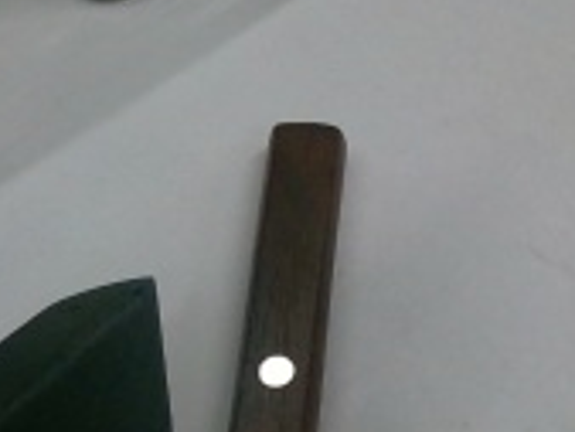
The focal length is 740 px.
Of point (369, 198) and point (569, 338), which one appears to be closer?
point (569, 338)

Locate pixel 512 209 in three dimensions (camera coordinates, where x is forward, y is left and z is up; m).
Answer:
(0.160, -0.050, 0.002)

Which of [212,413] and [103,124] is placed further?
[103,124]

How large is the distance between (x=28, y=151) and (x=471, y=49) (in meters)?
0.11

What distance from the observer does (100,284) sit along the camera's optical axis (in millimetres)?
152

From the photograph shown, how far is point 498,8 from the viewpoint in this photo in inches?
8.09

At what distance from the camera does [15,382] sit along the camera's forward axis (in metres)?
0.07

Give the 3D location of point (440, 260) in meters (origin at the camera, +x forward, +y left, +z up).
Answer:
(0.152, -0.032, -0.009)

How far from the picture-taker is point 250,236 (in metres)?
0.16

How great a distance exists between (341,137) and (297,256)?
0.03 metres

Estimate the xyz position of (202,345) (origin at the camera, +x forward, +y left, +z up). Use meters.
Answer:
(0.142, 0.015, -0.024)

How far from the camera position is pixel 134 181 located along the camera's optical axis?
0.17 metres

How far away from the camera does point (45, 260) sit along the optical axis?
15.7cm

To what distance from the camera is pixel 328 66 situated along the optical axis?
7.54 inches

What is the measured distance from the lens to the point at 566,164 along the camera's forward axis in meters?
0.17

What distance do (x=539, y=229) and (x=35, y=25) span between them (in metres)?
0.14

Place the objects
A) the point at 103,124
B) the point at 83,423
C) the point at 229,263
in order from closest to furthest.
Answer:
the point at 83,423
the point at 229,263
the point at 103,124

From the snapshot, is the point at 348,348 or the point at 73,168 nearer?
the point at 348,348

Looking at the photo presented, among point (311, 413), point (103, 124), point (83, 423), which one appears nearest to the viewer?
point (83, 423)

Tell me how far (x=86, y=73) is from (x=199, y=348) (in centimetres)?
8.3

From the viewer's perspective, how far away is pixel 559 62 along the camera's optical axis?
0.624ft

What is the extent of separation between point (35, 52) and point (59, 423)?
0.14 meters
